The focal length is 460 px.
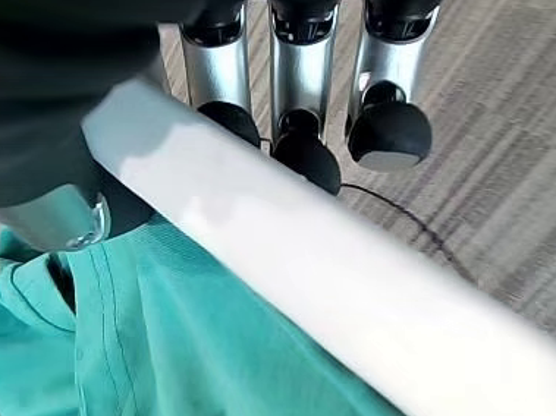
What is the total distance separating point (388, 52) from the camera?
0.396 feet

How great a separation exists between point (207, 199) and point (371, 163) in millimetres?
69

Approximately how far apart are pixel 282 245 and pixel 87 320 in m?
0.090

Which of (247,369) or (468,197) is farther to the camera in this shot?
(468,197)

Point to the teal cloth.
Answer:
(204, 412)

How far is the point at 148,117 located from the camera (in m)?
0.080

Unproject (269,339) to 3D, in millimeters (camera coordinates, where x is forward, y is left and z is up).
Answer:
(89, 2, -26)

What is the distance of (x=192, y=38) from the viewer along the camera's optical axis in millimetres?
102

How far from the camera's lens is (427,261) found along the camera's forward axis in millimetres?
67

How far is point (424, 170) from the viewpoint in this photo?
0.790m

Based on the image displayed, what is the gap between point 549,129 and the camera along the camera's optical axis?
0.695m

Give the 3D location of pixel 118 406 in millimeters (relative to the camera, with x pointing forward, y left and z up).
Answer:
(134, 48, -60)

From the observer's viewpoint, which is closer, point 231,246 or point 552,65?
point 231,246

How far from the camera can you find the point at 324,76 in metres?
0.135

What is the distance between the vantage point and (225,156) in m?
0.075

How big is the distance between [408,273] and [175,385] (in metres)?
0.070

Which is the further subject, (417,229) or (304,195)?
(417,229)

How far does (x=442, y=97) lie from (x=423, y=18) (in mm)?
731
